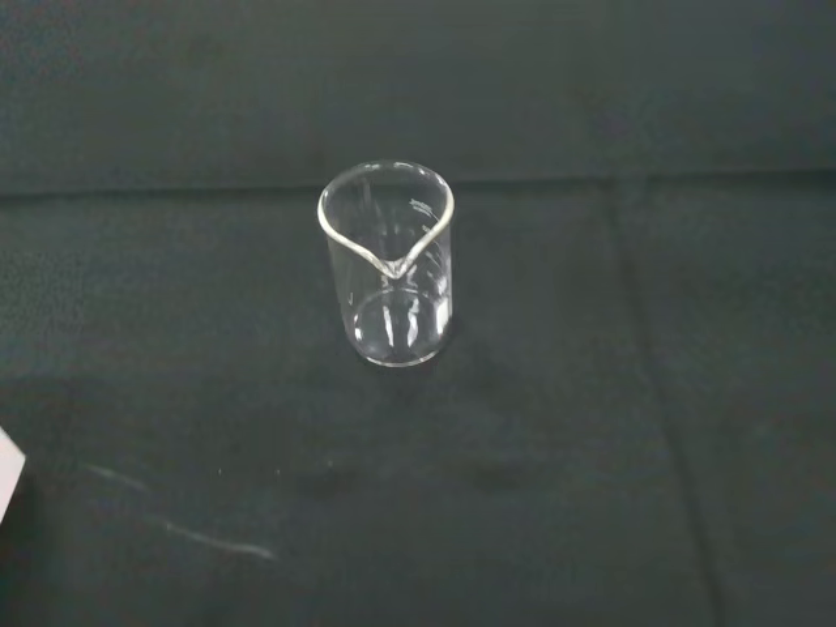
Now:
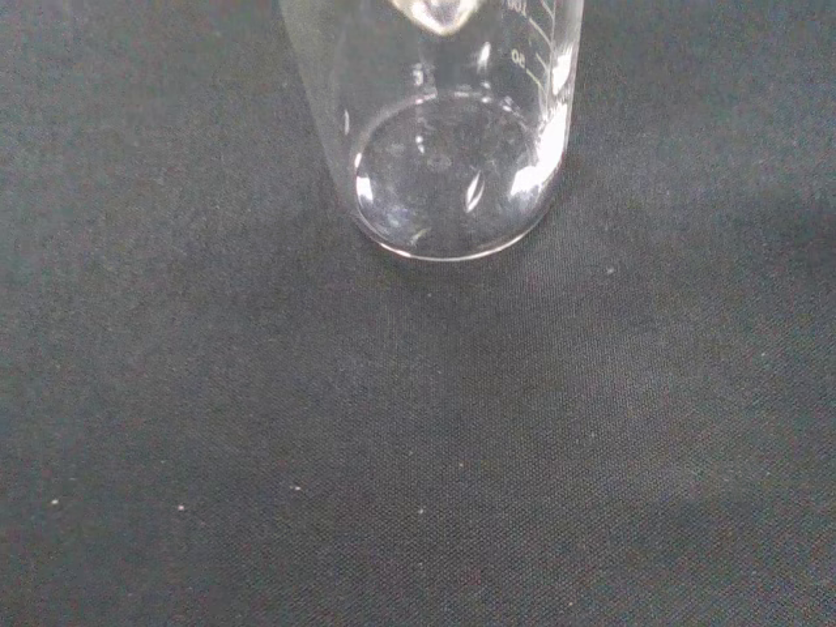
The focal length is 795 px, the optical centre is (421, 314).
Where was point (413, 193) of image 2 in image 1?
[382, 335]
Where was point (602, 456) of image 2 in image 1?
[466, 448]
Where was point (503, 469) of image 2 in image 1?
[423, 454]
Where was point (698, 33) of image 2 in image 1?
[518, 262]
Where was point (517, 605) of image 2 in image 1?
[428, 506]
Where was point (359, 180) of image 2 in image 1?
[356, 328]
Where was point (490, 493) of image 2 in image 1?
[417, 463]
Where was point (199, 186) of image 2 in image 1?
[276, 332]
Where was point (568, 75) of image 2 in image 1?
[446, 286]
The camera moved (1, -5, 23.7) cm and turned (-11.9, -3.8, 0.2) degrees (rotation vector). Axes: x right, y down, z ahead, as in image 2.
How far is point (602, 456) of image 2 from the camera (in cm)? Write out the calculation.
Match in image 1: (466, 448)
Lens distortion: small
Without the rotation = (466, 448) rotated by (11.9, 3.8, -0.2) degrees = (519, 282)
Disparity in y = 282 − 456 = -174 px
Pixels from centre = 282 − 314 = -32 px
Depth = (focal length × move down − pixels from centre × move ahead) ÷ disparity = (795 × (-5) − (-32) × 23.7) ÷ (-174) = (-3975 − (-758.4)) ÷ (-174) = -3216.6 ÷ (-174) = 18.5 cm
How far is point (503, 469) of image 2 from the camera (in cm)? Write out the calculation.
Match in image 1: (423, 454)
Lens distortion: small
Without the rotation = (423, 454) rotated by (11.9, 3.8, -0.2) degrees = (476, 287)
Disparity in y = 287 − 469 = -182 px
Pixels from centre = 287 − 314 = -27 px
Depth = (focal length × move down − pixels from centre × move ahead) ÷ disparity = (795 × (-5) − (-27) × 23.7) ÷ (-182) = (-3975 − (-639.9)) ÷ (-182) = -3335.1 ÷ (-182) = 18.3 cm
